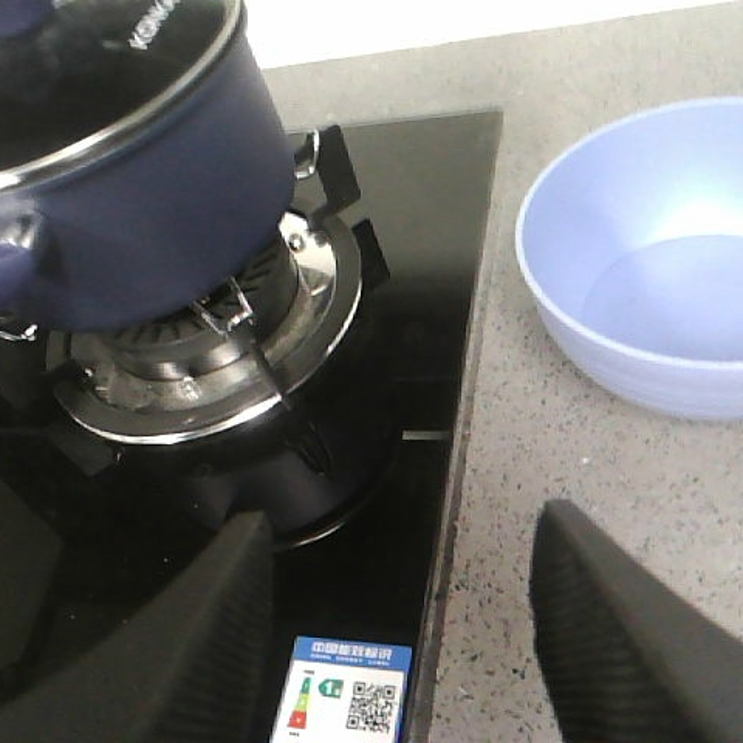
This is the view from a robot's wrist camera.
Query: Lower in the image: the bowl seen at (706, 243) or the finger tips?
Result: the finger tips
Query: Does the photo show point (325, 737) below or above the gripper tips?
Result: below
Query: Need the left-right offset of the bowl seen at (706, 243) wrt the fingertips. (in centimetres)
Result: right 14.6 centimeters
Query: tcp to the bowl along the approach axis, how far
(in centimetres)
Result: 25.5 centimeters
